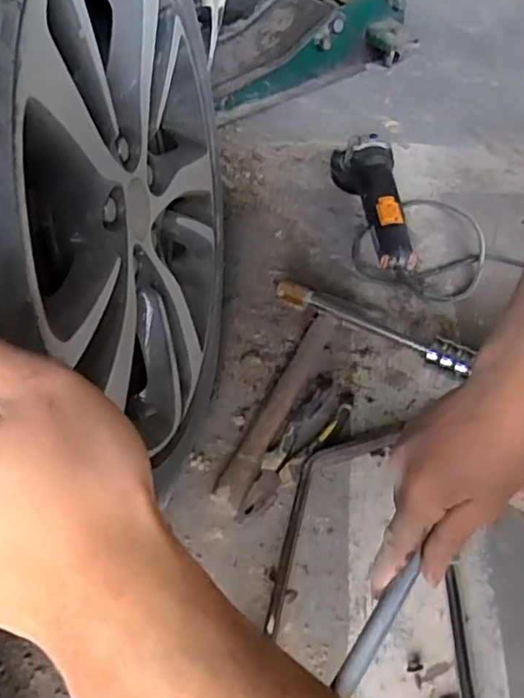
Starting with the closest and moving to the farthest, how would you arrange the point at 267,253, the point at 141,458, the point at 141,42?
the point at 141,458 → the point at 141,42 → the point at 267,253

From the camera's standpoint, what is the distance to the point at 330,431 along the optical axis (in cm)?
69.9

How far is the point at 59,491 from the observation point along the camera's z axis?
0.18 metres

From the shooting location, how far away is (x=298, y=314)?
840mm

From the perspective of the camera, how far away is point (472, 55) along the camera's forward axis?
1.33 metres

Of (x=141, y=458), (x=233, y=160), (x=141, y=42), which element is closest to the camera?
(x=141, y=458)

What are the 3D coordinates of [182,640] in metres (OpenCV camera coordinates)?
(-0.020, 0.079, 0.170)

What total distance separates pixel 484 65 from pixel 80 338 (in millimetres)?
1264

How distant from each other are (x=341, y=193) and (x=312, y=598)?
0.67 meters

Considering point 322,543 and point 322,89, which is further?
point 322,89

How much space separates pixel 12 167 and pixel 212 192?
44.5cm

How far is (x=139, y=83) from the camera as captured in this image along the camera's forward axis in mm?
515

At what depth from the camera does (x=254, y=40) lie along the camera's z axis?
4.097 feet

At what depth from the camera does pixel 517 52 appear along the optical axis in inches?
50.79

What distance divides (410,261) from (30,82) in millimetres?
665

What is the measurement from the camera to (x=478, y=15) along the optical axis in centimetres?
149.3

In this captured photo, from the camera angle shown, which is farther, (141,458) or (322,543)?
(322,543)

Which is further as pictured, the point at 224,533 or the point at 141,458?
the point at 224,533

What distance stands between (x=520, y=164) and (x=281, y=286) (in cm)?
54.7

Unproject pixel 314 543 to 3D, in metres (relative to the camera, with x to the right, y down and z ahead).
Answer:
(0.060, 0.206, 0.641)

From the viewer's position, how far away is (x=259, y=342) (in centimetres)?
82.0

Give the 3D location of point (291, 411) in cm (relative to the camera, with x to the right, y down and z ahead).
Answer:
(4.1, 7.5, 73.4)

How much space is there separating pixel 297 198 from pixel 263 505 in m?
0.56
